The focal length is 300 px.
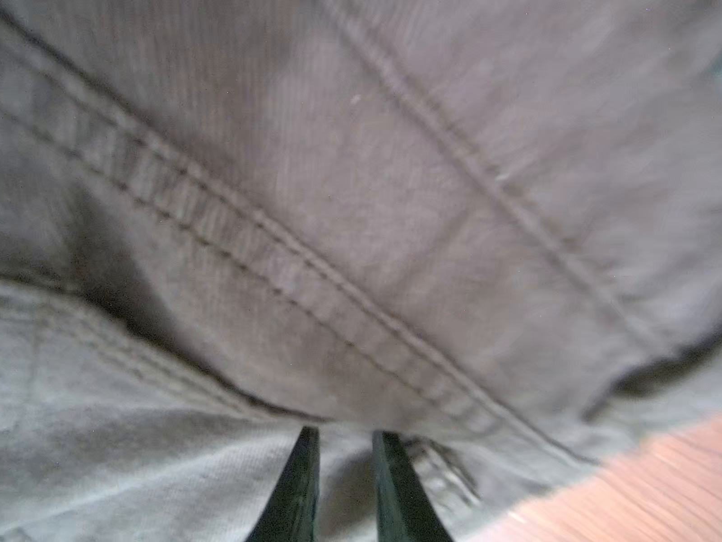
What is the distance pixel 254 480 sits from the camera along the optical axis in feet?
0.335

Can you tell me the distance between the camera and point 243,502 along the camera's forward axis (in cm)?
10.4

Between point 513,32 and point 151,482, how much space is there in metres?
0.153

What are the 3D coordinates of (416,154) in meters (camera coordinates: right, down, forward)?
(0.012, -0.023, 0.065)

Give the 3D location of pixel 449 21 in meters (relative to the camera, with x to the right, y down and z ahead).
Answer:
(0.017, -0.044, 0.057)

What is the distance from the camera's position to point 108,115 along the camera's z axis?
5.9 centimetres

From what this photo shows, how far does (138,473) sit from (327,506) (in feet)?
0.198

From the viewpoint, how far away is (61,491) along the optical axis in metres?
0.087

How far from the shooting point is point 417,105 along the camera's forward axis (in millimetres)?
62

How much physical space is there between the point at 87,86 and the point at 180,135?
0.056ft

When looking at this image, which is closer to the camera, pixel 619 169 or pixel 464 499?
pixel 619 169

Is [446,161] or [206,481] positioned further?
[206,481]

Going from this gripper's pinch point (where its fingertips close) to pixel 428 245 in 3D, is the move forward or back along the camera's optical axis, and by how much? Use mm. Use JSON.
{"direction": "back", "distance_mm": 24}

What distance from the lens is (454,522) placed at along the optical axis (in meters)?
0.109

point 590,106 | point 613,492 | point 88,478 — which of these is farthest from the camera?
point 613,492

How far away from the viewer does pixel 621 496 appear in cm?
11.5

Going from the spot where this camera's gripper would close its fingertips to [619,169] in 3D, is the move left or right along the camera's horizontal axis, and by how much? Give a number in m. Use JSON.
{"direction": "right", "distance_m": 0.057}

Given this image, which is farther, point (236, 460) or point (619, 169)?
point (236, 460)

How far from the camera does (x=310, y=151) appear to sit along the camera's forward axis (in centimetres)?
6.6

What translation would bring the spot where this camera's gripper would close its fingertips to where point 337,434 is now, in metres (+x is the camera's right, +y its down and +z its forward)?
(-0.006, -0.001, 0.002)

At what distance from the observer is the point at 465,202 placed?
2.68 inches

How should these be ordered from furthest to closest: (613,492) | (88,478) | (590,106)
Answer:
(613,492), (88,478), (590,106)

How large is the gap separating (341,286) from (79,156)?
0.195 feet

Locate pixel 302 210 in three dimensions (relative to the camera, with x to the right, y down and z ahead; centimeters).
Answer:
(-1.4, -1.3, 7.0)

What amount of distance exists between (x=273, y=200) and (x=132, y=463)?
0.085 meters

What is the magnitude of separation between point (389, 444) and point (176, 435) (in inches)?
2.47

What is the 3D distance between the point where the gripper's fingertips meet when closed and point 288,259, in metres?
0.060
